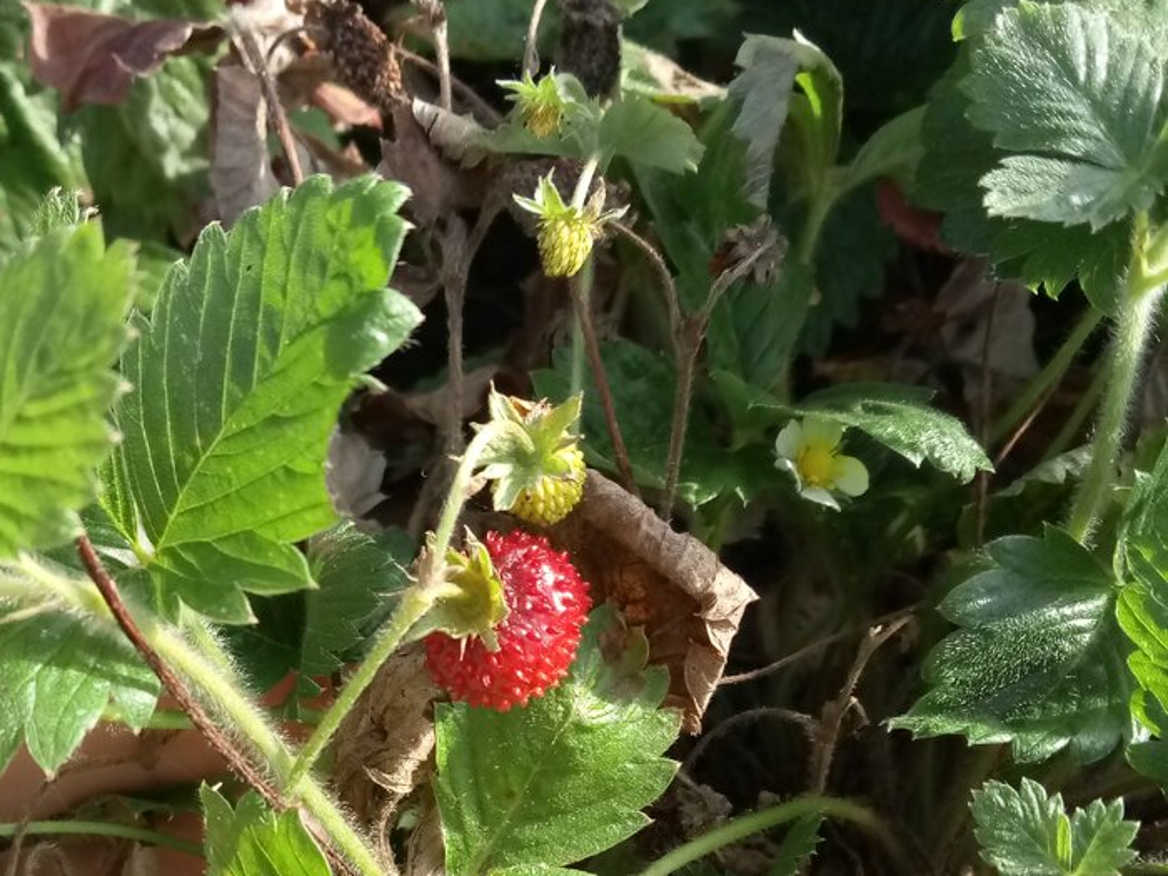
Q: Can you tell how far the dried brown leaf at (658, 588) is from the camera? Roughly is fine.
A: 20 cm
